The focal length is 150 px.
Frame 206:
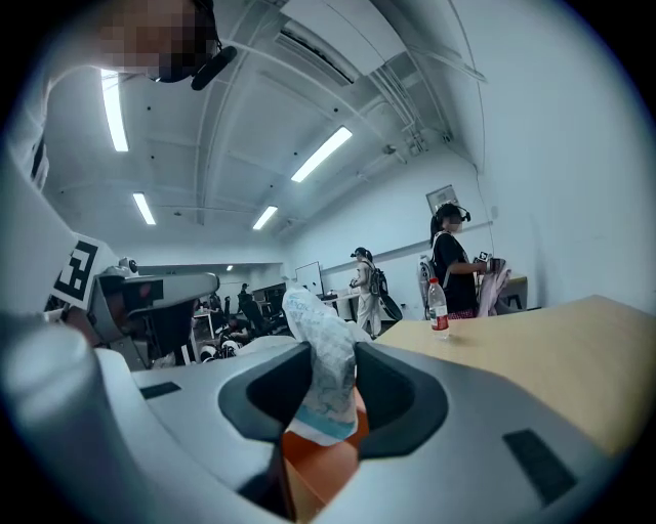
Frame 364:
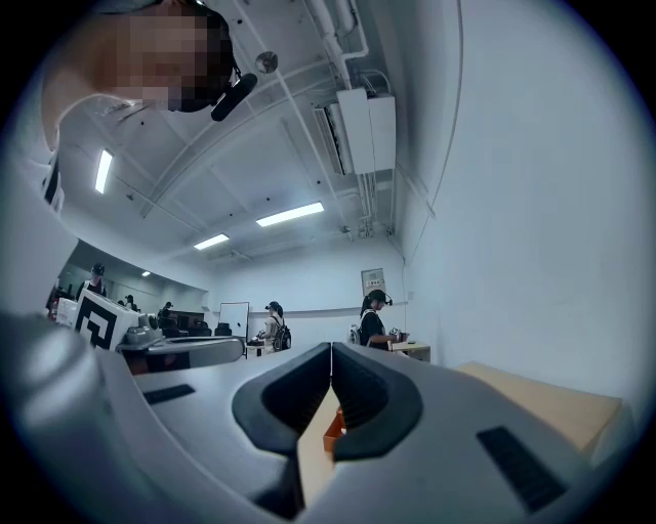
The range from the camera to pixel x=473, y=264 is 0.85 m.
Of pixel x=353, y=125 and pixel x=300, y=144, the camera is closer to pixel x=353, y=125.
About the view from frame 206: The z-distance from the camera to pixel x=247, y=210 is 3.85 m.
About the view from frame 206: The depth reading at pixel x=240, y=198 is 3.41 m.
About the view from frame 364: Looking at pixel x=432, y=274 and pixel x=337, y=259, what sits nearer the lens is pixel x=432, y=274.
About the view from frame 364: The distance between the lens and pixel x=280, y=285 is 3.76 m.
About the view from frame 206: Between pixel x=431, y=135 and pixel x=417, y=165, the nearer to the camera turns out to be pixel x=431, y=135.
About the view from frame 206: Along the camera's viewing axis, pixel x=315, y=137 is 2.17 m out.
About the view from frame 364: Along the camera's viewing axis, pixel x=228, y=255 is 4.09 m out.
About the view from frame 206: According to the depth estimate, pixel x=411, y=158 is 2.33 m from the camera.
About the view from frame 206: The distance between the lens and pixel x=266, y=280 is 5.69 m.
